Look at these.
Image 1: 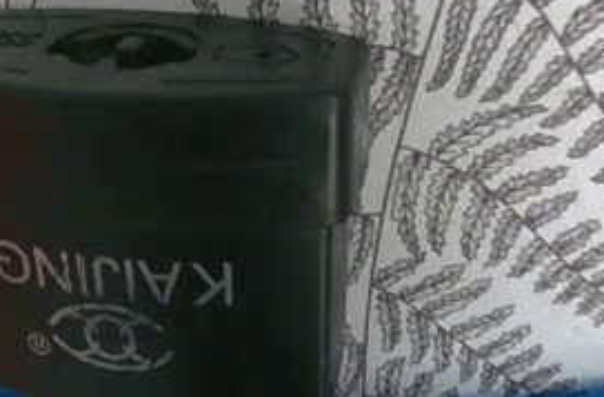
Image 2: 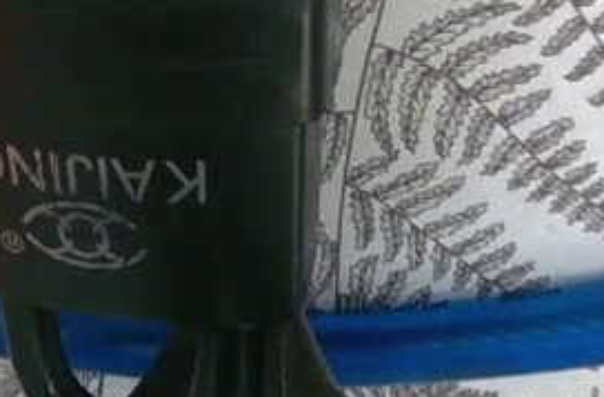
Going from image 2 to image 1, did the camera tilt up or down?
up
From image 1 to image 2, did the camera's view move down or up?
down
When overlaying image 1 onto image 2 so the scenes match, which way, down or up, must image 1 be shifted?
up
